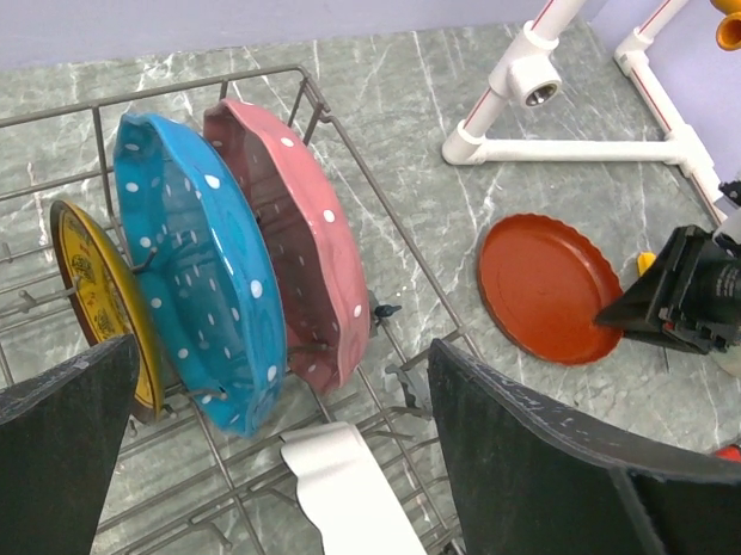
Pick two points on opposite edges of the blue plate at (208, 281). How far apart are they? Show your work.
Actual size ≈ 16.6 cm
Edges: (148, 113), (259, 425)
Size in pixels = sqrt((259 - 148)^2 + (425 - 113)^2) = 331 px
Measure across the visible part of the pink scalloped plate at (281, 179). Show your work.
Actual size ≈ 15.9 cm
Edges: (248, 104), (349, 376)
Size in pixels = sqrt((349 - 248)^2 + (376 - 104)^2) = 290 px
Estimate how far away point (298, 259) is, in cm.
27.3
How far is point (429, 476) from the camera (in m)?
0.439
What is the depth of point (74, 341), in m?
0.415
